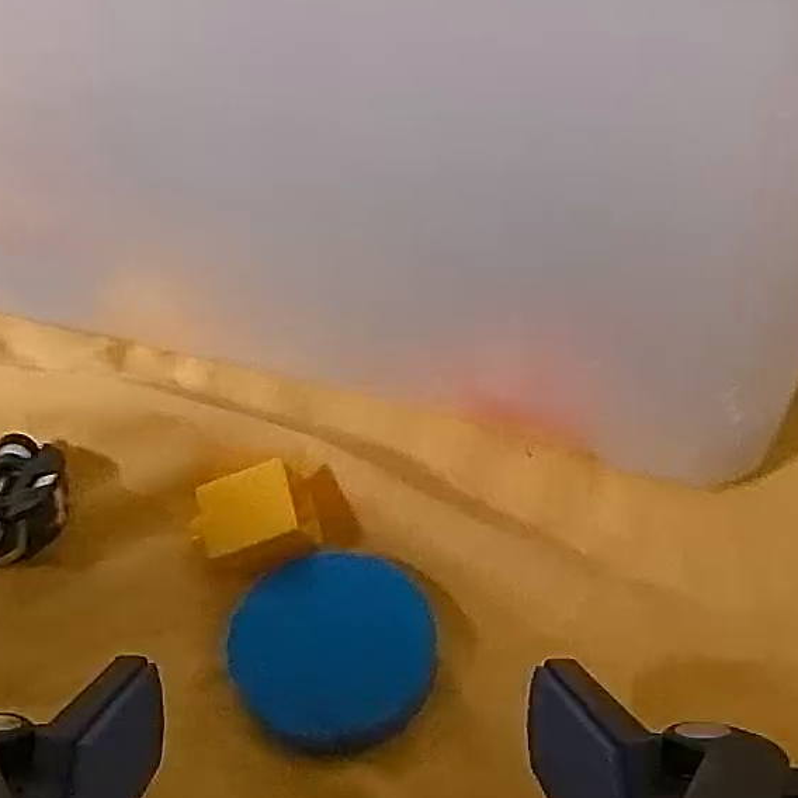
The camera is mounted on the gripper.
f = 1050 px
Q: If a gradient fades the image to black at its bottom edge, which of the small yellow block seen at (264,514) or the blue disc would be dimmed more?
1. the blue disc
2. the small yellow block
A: 1
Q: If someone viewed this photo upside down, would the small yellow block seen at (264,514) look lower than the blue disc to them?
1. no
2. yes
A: 2
